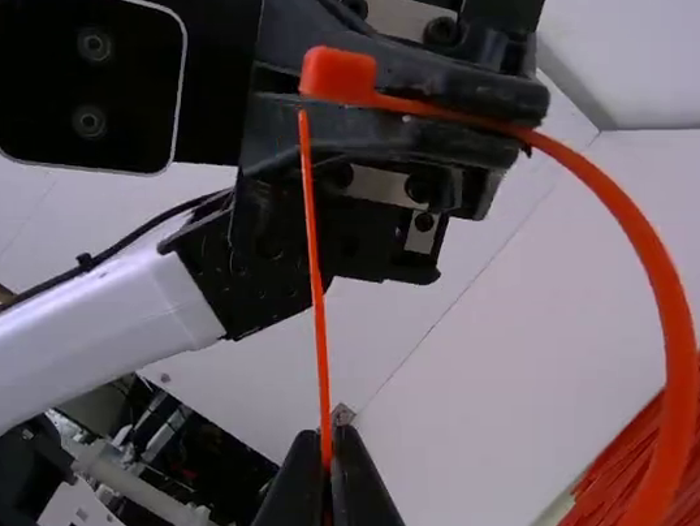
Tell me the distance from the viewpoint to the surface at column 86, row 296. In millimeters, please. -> Looks like 237 mm.
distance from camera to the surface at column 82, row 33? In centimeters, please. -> Somewhere near 11.5 cm.
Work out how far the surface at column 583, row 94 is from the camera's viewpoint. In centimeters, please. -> Maybe 81.6 cm.
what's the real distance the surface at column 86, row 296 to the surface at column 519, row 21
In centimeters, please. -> Roughly 21.4 cm in a straight line.
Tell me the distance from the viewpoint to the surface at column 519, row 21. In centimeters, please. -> Roughly 13.0 cm.
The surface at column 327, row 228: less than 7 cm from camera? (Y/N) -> N
